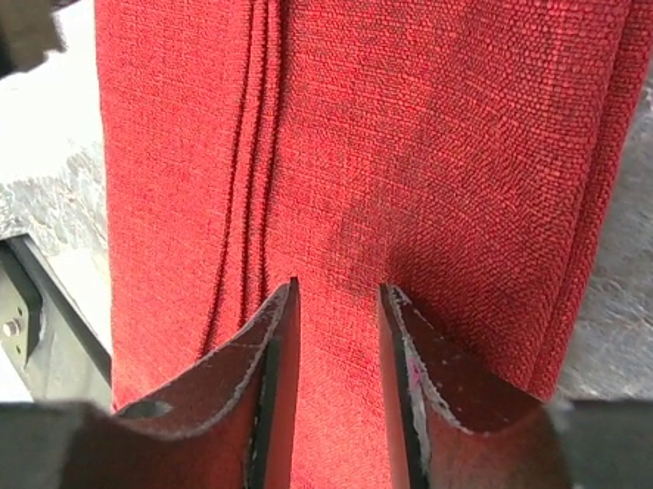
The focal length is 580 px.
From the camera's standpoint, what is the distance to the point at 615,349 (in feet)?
0.388

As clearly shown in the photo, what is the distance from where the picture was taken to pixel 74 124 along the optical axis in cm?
26.2

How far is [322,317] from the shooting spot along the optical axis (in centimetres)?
17.5

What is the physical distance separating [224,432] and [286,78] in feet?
0.378

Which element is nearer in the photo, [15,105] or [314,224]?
[314,224]

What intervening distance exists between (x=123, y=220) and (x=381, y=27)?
13.6cm

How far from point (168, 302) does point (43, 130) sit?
133mm

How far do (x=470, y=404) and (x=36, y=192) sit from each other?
11.96 inches

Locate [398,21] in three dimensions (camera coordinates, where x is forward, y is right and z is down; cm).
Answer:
(13.2, 1.7, -5.2)

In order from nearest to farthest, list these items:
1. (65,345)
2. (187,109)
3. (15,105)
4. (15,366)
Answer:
1. (187,109)
2. (15,105)
3. (65,345)
4. (15,366)

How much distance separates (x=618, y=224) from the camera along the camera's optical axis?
0.362 ft

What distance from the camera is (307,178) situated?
16.2 cm

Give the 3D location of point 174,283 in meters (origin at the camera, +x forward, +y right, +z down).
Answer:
(0.215, -0.056, 0.014)

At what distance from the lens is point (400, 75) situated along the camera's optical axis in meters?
0.136

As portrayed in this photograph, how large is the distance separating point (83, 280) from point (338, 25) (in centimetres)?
22.0

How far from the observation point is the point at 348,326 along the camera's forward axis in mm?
169

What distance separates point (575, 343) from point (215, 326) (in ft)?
0.414

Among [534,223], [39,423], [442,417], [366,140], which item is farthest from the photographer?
[366,140]

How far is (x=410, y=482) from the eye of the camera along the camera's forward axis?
0.277ft

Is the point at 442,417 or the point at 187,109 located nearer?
the point at 442,417

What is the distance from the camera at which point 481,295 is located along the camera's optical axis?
0.440 ft

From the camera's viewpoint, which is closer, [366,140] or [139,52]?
[366,140]

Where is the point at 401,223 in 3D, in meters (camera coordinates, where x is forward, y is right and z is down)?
(0.146, 0.019, -0.005)
